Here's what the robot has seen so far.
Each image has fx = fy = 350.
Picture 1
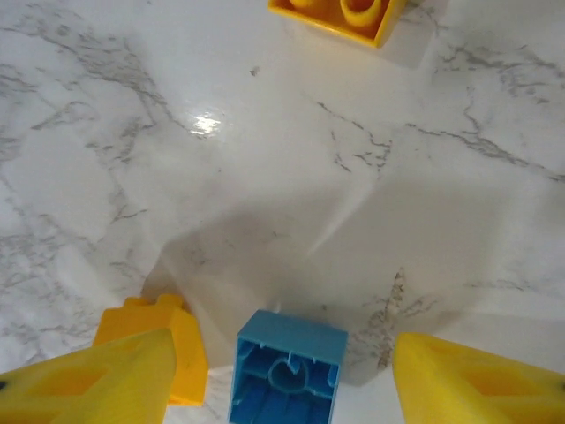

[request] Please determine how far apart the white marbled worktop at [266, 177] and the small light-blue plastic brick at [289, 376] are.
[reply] ~7 centimeters
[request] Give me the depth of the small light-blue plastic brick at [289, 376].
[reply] ~11 centimeters
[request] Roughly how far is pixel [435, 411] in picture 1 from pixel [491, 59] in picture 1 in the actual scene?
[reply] ~9 centimeters
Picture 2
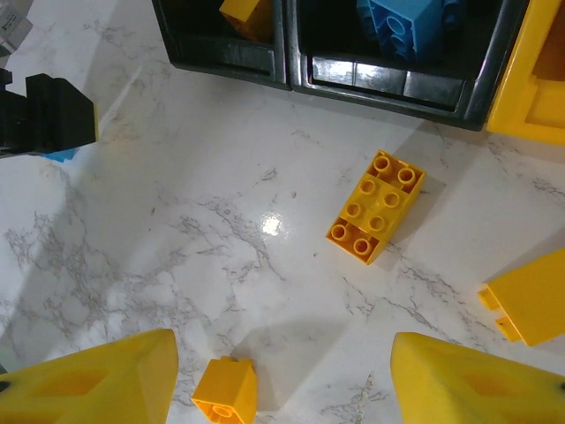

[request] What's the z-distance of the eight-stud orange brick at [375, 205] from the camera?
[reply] ~21 centimeters
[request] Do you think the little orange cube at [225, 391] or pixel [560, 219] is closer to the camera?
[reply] pixel [560, 219]
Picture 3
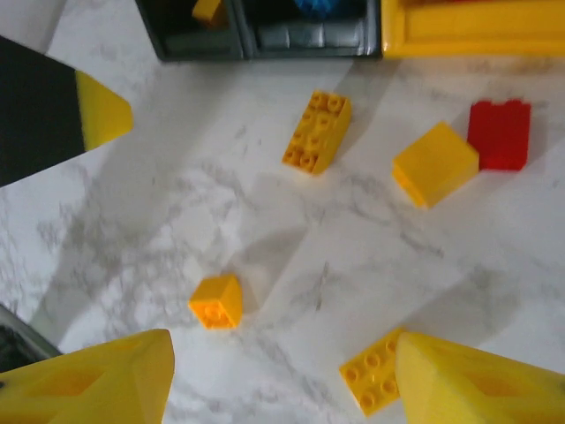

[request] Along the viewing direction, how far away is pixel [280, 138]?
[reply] ~30 centimeters
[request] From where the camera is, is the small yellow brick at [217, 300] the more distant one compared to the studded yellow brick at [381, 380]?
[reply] yes
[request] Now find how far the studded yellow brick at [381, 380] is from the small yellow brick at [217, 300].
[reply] ~13 centimeters
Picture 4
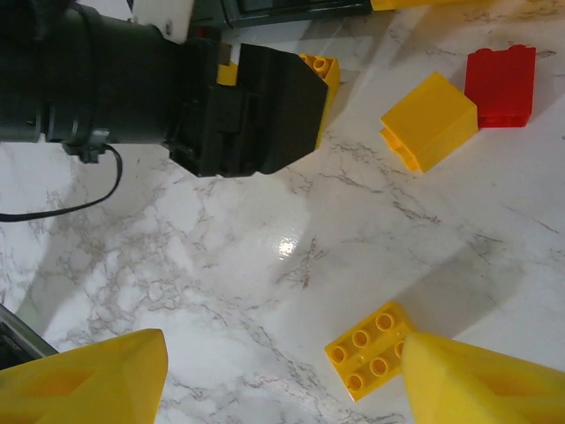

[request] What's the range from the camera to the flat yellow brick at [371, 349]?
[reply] ~18 centimeters
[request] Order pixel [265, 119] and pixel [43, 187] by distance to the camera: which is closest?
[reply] pixel [265, 119]
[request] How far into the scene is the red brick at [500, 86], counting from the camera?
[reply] ~18 centimeters
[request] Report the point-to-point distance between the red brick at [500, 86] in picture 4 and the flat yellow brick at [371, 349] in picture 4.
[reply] ~16 centimeters
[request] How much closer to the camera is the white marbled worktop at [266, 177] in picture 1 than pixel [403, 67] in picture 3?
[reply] 14 centimeters
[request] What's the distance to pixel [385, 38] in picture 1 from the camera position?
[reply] ~9 centimeters
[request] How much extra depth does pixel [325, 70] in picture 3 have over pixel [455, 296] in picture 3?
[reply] ~8 centimeters
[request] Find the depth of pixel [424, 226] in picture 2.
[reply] ~21 centimeters
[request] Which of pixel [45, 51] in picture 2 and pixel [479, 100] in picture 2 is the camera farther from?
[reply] pixel [45, 51] in picture 2
